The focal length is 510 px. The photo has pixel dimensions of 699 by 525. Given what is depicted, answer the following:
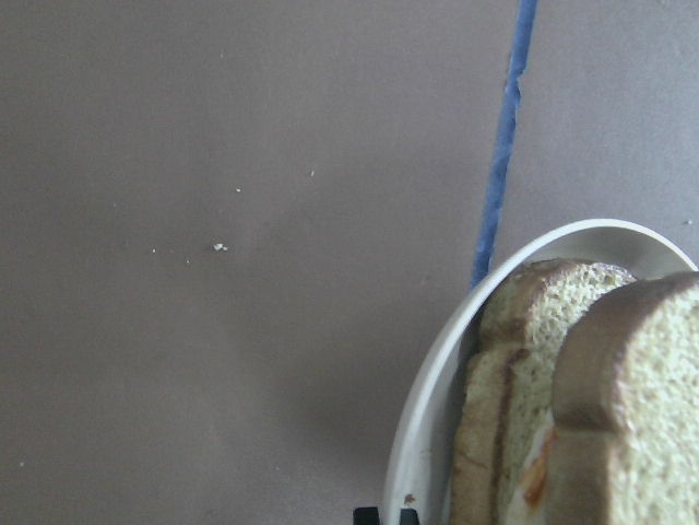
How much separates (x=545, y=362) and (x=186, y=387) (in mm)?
142

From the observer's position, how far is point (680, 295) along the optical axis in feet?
0.432

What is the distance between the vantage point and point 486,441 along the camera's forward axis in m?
0.157

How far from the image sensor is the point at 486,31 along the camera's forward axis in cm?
24.3

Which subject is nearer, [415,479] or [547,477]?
[547,477]

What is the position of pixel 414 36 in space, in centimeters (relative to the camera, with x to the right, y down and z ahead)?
(2.9, -10.4, 23.2)

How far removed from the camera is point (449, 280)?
246mm

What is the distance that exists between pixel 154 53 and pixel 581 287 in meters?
0.182

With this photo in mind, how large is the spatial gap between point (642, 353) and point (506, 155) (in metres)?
0.147

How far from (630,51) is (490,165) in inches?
4.15

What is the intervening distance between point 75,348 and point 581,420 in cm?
18.0

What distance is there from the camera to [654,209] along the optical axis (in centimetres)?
28.2

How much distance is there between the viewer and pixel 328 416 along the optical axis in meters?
0.232

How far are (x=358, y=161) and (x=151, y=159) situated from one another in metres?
0.087

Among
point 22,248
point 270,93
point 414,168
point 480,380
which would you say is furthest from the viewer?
point 414,168

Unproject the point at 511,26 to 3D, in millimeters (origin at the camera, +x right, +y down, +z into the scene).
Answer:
(79, -116, 247)

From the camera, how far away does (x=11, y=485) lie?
0.641 ft

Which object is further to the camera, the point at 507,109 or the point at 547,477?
the point at 507,109

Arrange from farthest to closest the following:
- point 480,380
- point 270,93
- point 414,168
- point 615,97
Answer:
point 615,97, point 414,168, point 270,93, point 480,380

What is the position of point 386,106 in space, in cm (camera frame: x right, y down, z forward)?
(1.6, -7.2, 23.0)

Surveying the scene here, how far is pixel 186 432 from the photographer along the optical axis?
0.701ft

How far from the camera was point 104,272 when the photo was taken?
0.656 feet

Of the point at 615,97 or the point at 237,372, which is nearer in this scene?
the point at 237,372
